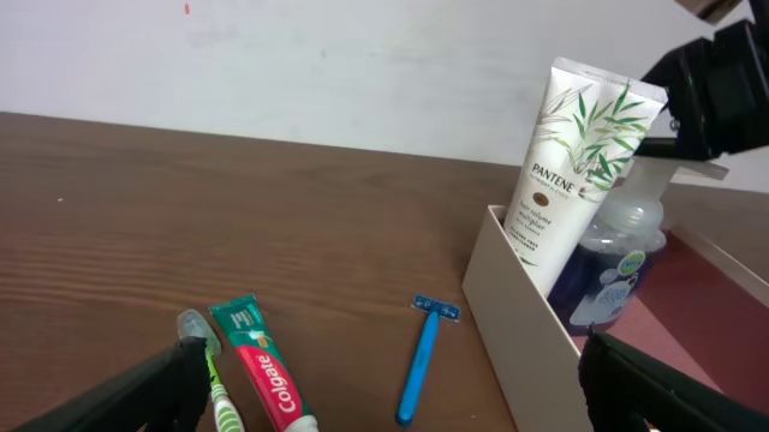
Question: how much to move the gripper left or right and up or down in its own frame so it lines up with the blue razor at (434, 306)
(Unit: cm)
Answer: 4 centimetres right, 15 centimetres down

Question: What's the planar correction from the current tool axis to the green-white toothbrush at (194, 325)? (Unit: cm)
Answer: 13 centimetres left, 11 centimetres down

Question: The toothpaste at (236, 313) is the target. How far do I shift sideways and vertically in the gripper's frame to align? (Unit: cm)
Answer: 11 centimetres left, 12 centimetres down

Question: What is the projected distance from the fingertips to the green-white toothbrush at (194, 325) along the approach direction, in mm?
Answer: 131 millimetres

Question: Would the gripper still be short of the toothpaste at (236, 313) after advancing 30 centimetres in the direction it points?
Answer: No

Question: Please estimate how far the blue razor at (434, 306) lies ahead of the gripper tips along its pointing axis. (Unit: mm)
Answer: 197 millimetres

